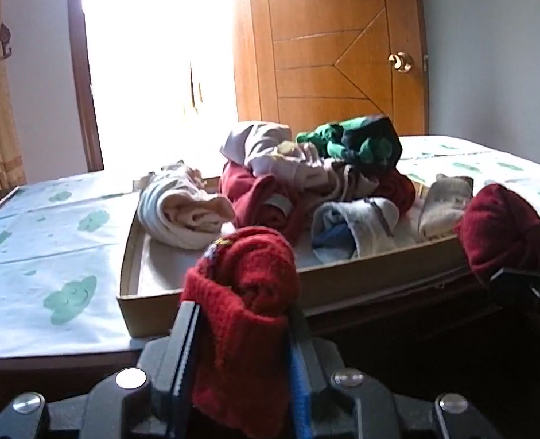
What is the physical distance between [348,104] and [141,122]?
5.429 feet

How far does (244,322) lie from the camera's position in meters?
0.10

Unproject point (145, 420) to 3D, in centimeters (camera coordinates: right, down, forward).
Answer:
(-2.9, 4.8, 7.0)

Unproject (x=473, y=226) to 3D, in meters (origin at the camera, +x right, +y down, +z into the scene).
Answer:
(0.118, 0.003, 0.179)

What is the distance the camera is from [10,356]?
171 millimetres

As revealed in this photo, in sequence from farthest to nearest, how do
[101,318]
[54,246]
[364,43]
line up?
[364,43] → [54,246] → [101,318]

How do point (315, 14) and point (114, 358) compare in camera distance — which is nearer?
point (114, 358)

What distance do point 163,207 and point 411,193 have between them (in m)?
0.25

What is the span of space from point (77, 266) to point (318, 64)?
4.018 ft

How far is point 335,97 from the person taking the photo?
4.192 feet

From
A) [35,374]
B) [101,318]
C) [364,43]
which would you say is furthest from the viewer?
[364,43]

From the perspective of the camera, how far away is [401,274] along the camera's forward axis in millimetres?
233

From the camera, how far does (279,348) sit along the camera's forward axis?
10.6 cm

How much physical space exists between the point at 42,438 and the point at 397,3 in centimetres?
126.4

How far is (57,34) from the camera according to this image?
36.02 inches

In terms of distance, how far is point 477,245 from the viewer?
17.6 centimetres

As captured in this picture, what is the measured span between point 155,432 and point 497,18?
119.1 centimetres

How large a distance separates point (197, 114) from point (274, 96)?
4.022ft

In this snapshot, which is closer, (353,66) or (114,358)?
(114,358)

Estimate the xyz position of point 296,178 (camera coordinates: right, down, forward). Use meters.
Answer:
(0.023, -0.036, 0.309)

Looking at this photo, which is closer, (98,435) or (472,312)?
(98,435)

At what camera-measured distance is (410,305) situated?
228 mm

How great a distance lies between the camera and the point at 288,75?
139.1cm
